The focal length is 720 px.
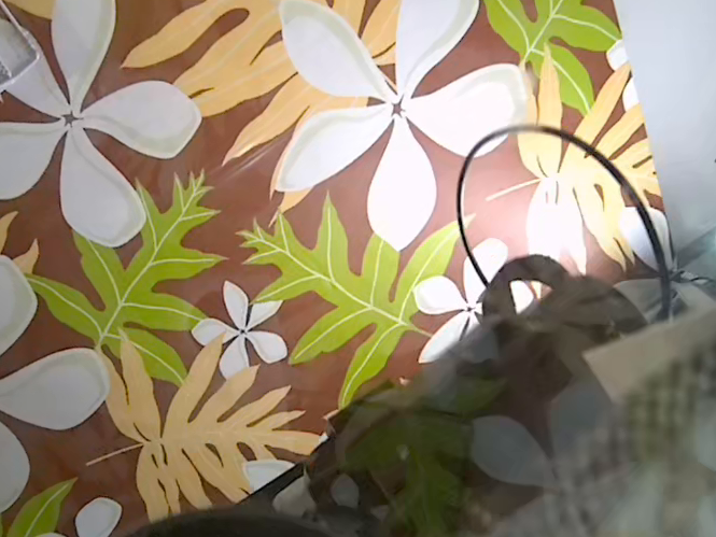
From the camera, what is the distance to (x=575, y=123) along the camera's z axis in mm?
827

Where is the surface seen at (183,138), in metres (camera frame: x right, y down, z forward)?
(-0.168, -0.113, 0.676)

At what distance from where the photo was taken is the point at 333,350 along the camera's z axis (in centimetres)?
79.3

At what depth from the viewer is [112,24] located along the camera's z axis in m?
0.630

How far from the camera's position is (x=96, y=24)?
62.6 centimetres

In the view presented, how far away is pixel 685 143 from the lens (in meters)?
0.899

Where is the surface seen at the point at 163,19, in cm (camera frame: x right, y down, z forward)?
(-17.8, -20.5, 64.5)

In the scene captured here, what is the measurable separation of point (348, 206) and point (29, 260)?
320 millimetres

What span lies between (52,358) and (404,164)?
15.81 inches

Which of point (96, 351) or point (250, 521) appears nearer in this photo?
point (250, 521)

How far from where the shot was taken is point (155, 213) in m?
0.684

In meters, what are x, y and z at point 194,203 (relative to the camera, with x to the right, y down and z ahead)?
(-0.163, -0.057, 0.695)

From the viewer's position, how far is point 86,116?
0.640m

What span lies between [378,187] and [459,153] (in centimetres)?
9.1

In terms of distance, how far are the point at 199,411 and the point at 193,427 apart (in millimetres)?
19

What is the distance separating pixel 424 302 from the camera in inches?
32.23

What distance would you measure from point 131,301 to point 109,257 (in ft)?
0.157

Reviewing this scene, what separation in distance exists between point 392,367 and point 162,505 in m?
0.297

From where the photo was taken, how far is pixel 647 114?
862 mm
